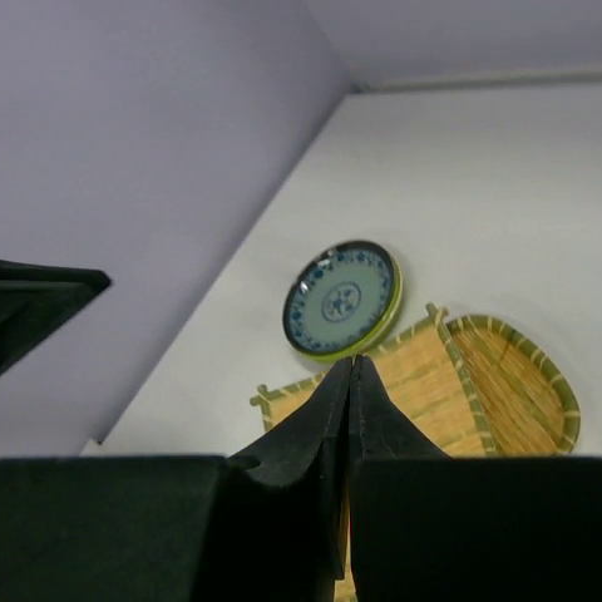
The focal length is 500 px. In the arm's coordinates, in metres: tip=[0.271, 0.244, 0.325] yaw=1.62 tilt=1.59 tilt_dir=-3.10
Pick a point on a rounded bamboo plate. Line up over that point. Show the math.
Rounded bamboo plate: pixel (513, 395)
Where the gripper would land: (576, 571)
Offset right in the image ≈ -0.013 m
Offset up in the image ≈ 0.132 m
Image right, in the arm's axes = (cos(yaw), sin(yaw)) = (cos(1.62), sin(1.62)) = (-0.049, 0.999)
Image up, in the arm's axes = (-sin(yaw), cos(yaw)) = (-0.999, -0.049)
Move = offset right · image right + offset up · image up = -0.013 · (-0.049, 0.999) + 0.132 · (-0.999, -0.049) = (-0.131, -0.019) m
Target = tip + move = (0.271, 0.244) + (-0.131, -0.019) = (0.140, 0.225) m
Distance to move = √((-0.131)² + (-0.019)²) = 0.132 m
Lined up already (within 0.02 m)? 0.132 ≥ 0.02, so no
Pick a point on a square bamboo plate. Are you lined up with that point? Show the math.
Square bamboo plate: pixel (408, 383)
Where the gripper would land: (576, 571)
Offset right in the image ≈ -0.096 m
Offset up in the image ≈ 0.158 m
Image right, in the arm's axes = (cos(yaw), sin(yaw)) = (cos(1.62), sin(1.62)) = (-0.049, 0.999)
Image up, in the arm's axes = (-sin(yaw), cos(yaw)) = (-0.999, -0.049)
Move = offset right · image right + offset up · image up = -0.096 · (-0.049, 0.999) + 0.158 · (-0.999, -0.049) = (-0.153, -0.104) m
Target = tip + move = (0.271, 0.244) + (-0.153, -0.104) = (0.118, 0.140) m
Distance to move = √((-0.153)² + (-0.104)²) = 0.185 m
Lined up (within 0.02 m)? 0.185 ≥ 0.02, so no
